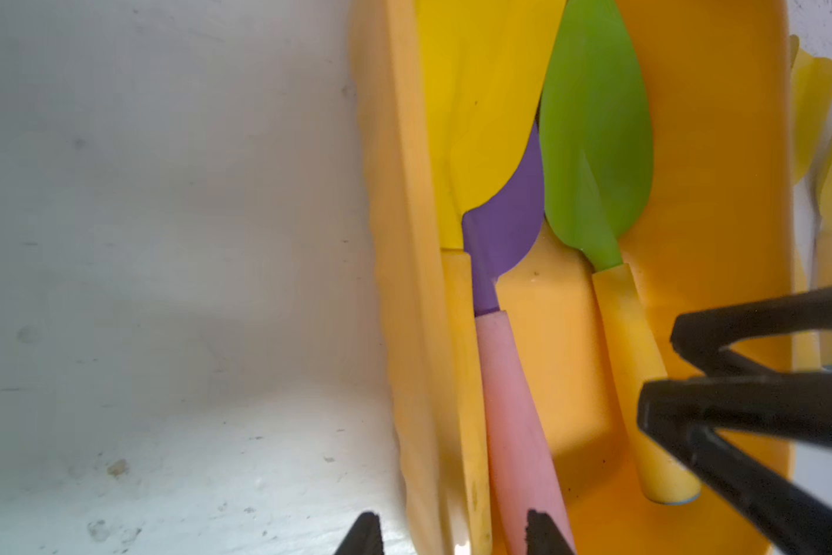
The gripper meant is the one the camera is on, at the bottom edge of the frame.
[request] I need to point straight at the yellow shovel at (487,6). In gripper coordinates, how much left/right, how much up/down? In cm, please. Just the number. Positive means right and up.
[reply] 0.9, 11.4
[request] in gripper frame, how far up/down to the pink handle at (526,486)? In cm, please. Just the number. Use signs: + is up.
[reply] -2.7
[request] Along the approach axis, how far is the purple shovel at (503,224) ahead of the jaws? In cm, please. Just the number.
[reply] 9.1
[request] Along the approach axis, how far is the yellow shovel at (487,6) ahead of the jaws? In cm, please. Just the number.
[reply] 10.4
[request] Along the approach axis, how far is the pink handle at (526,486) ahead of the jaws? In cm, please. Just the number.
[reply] 3.6
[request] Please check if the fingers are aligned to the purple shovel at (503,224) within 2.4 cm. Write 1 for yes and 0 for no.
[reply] 0
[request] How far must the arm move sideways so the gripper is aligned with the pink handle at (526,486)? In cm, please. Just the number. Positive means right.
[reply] 2.3
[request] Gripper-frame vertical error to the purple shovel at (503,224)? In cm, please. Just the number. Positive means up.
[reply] 4.6
